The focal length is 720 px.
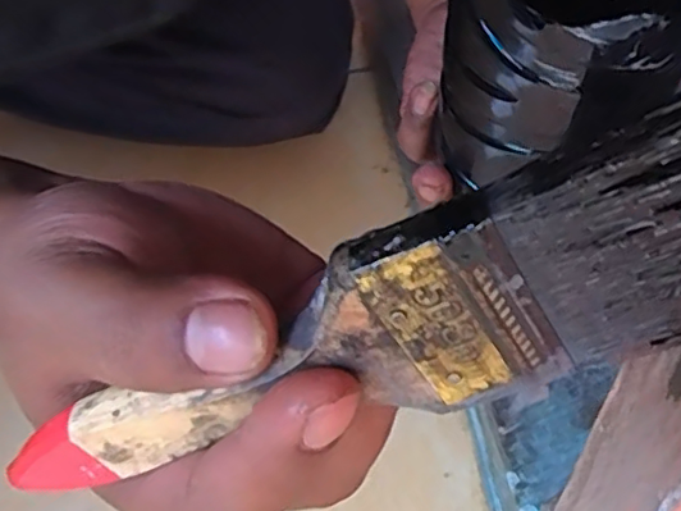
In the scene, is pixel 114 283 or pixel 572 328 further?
pixel 114 283

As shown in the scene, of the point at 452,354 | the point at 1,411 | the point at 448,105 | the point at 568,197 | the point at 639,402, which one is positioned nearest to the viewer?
the point at 568,197

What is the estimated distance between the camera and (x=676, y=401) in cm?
17.5

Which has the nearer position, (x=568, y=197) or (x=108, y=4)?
(x=568, y=197)

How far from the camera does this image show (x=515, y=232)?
115 mm

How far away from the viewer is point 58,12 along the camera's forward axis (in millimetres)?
272

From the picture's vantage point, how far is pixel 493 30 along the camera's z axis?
0.216 metres

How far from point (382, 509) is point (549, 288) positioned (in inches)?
10.65

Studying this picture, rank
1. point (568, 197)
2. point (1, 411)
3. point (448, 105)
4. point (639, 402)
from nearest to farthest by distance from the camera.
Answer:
point (568, 197) → point (639, 402) → point (448, 105) → point (1, 411)

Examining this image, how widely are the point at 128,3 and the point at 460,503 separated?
0.276 m

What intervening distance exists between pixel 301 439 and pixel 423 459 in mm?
260

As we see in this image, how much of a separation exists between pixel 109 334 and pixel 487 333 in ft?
0.238

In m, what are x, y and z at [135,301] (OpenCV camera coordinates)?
(-0.039, 0.009, 0.146)

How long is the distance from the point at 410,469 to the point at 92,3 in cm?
26.2

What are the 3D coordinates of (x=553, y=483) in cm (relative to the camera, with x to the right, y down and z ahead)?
(10.5, 11.1, 34.7)

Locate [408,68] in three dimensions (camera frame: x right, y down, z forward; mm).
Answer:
(34, -91, 342)

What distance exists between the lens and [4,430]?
40.5 centimetres

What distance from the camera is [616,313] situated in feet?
0.400

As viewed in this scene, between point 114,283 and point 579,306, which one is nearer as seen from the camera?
point 579,306

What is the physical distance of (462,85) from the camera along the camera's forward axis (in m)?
0.248

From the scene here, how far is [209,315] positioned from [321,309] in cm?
2.3

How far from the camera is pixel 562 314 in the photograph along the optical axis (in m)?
0.124

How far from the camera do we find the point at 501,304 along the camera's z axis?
12.4 cm
